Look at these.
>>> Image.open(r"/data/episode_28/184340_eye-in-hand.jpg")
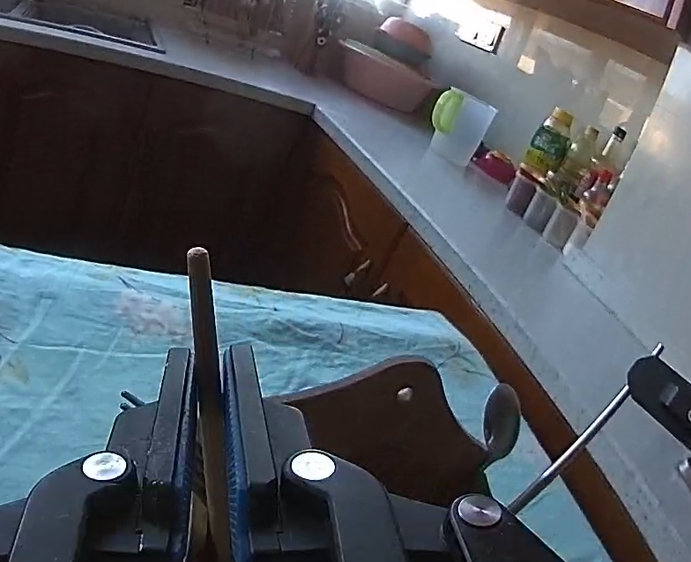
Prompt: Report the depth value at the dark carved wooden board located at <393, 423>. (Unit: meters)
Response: 0.217

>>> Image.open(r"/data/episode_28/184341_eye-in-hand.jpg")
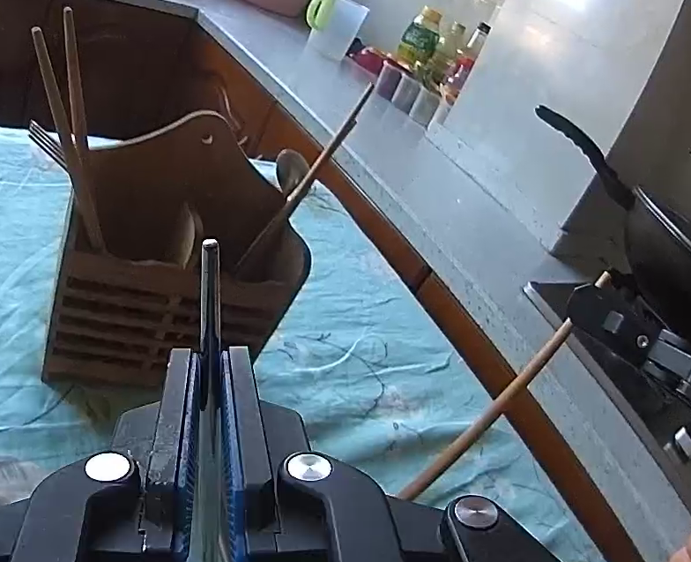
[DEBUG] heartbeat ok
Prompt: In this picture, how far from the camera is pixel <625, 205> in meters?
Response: 0.718

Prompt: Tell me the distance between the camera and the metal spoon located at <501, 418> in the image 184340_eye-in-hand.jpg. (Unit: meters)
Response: 0.252

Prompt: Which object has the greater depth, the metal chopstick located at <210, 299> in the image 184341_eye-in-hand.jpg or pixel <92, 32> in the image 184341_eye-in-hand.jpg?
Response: pixel <92, 32> in the image 184341_eye-in-hand.jpg

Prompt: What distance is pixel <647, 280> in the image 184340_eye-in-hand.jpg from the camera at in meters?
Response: 0.809

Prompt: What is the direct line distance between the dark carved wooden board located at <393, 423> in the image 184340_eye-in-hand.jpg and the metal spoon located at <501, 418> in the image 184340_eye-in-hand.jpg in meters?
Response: 0.067

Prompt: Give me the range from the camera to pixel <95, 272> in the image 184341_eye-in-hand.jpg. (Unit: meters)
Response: 0.278

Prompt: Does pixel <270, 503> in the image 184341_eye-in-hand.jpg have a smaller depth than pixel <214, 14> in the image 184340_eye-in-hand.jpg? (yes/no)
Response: Yes.

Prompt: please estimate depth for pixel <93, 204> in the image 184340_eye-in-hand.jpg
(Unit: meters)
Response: 1.113

